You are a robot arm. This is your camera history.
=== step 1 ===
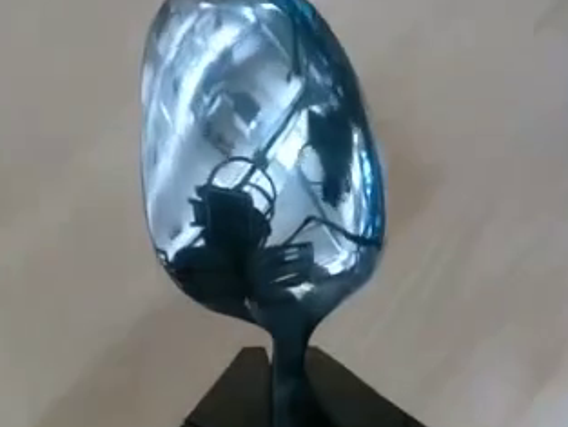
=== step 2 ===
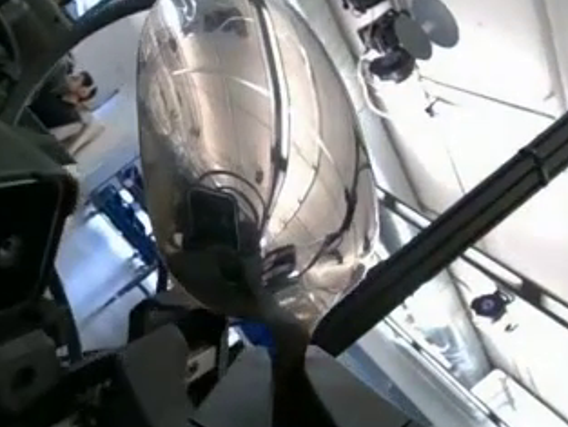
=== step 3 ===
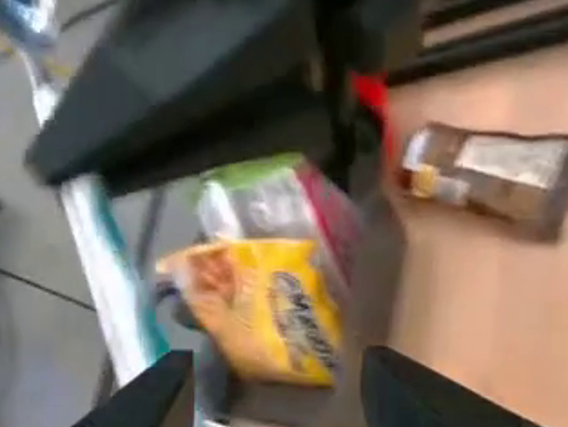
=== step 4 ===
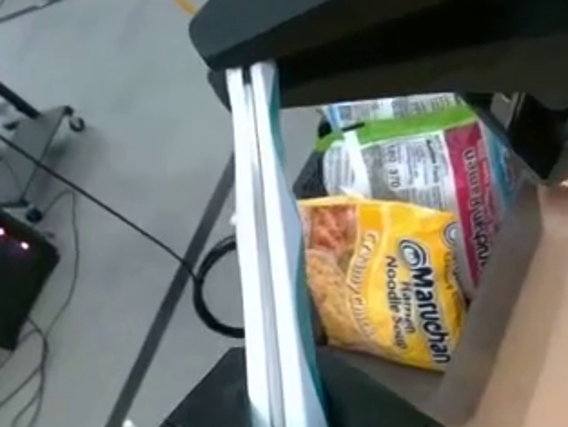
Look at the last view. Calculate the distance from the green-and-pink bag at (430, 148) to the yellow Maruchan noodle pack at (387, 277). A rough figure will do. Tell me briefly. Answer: Approximately 3 inches.
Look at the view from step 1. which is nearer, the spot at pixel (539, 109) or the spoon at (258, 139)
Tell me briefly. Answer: The spoon at (258, 139), I think.
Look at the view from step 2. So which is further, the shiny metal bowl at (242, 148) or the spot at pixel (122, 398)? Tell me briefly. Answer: That's the spot at pixel (122, 398).
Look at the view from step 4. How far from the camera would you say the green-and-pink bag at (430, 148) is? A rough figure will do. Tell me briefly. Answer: That's 14 inches.
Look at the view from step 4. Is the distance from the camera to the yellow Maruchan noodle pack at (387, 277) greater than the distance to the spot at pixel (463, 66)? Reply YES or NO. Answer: YES.
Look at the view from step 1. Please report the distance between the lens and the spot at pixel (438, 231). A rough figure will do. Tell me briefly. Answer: It's 9 inches away.
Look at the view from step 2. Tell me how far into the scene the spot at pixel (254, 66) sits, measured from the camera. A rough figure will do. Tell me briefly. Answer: Around 4 inches.
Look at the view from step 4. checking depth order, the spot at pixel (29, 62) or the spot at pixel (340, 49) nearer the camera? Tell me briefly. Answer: The nearer one is the spot at pixel (340, 49).
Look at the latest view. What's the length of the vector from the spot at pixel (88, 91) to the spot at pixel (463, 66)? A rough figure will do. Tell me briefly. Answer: About 125 inches apart.
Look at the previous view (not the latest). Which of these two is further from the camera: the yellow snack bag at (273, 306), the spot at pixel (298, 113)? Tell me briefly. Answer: The yellow snack bag at (273, 306) sits farther back.
